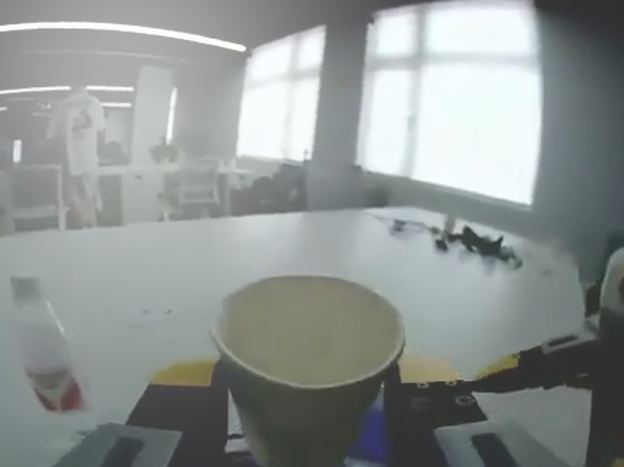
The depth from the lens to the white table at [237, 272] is 0.64 m.
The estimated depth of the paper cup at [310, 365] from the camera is 0.13 m.
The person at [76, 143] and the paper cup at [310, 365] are 2.58 m apart.
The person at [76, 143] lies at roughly 1.77 m from the camera.
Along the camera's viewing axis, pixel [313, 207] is 1.52 m out.
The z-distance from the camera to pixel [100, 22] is 2.27 m.
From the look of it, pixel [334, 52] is 2.92 m from the camera.
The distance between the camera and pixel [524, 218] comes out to 1.86 m.
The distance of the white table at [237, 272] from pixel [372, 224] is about 0.76 m.
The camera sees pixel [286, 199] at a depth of 2.82 m.
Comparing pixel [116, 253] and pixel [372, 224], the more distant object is pixel [372, 224].
